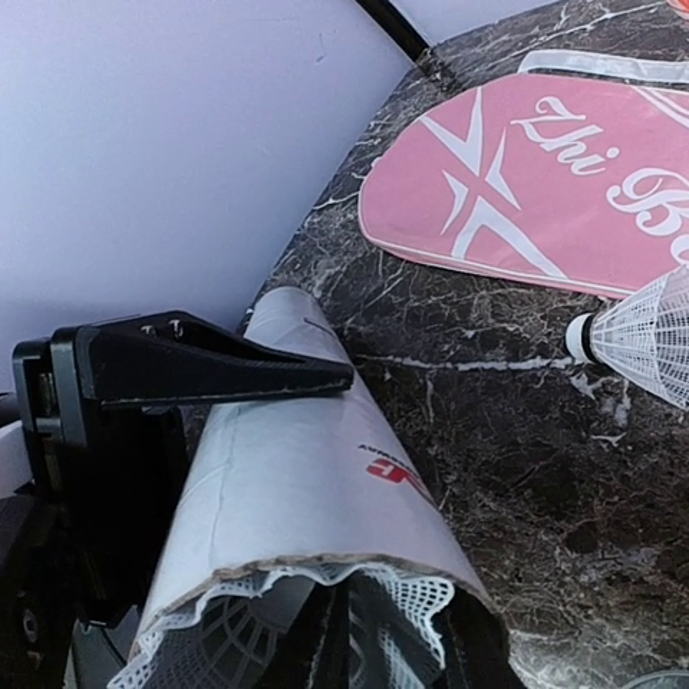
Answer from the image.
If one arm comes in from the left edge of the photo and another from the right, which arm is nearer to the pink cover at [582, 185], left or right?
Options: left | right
right

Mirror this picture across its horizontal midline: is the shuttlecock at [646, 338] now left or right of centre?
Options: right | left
right

